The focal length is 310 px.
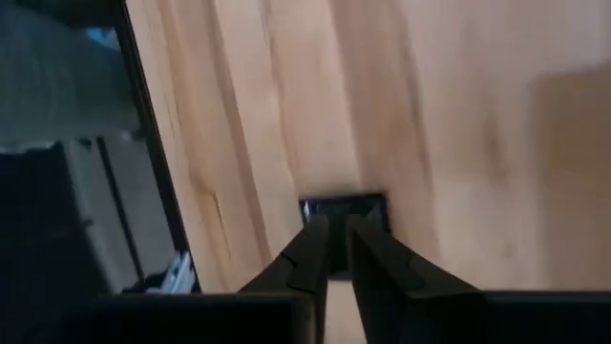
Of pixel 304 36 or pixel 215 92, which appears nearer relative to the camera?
pixel 304 36

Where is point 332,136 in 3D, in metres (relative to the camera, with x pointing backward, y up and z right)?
(-0.210, 0.025, 0.014)

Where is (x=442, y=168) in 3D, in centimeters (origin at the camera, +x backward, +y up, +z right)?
(-18.4, 0.2, 7.8)

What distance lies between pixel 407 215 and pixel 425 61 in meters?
0.094

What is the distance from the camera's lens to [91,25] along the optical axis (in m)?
0.274

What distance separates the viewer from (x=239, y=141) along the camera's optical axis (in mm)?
245

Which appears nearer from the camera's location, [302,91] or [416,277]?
[416,277]

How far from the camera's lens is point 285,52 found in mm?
211

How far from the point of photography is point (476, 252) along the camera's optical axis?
18.6 centimetres

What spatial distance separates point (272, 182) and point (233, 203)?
4.6 centimetres

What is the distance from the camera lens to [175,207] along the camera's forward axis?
0.293 m

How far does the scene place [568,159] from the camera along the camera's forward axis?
0.515ft

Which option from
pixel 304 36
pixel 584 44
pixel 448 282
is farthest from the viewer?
pixel 304 36

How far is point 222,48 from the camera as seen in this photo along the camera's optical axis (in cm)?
23.2

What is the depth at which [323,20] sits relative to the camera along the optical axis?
19.6 cm

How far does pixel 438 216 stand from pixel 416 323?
151 mm

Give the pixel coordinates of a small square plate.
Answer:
(346, 212)

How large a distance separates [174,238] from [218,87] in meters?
0.157
